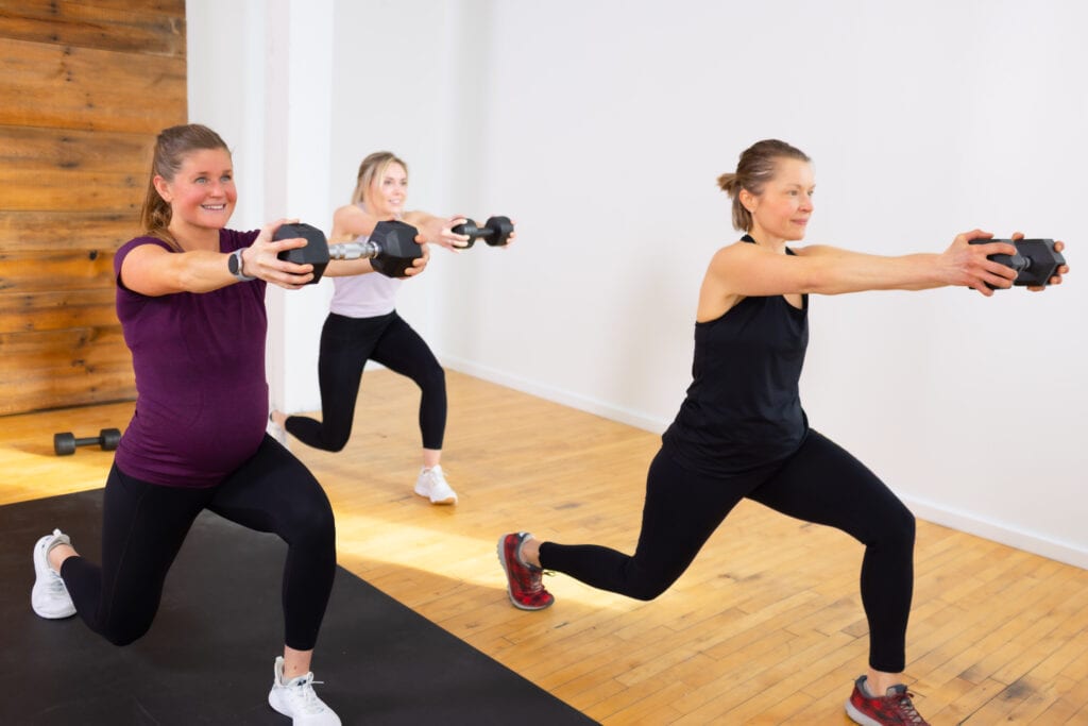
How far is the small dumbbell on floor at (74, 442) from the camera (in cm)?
378.7
